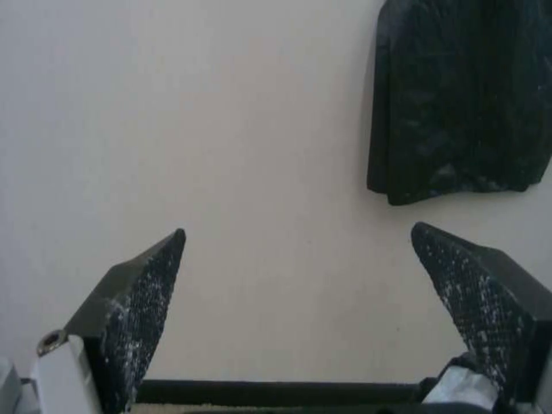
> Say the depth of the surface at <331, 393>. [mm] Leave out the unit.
655
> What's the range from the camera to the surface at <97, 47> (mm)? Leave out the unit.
460
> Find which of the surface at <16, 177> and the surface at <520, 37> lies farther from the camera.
surface at <16, 177>
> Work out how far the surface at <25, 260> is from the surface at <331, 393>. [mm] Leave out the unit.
723
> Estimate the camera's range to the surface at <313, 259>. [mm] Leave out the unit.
574
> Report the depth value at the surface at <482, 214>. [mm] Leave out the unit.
531
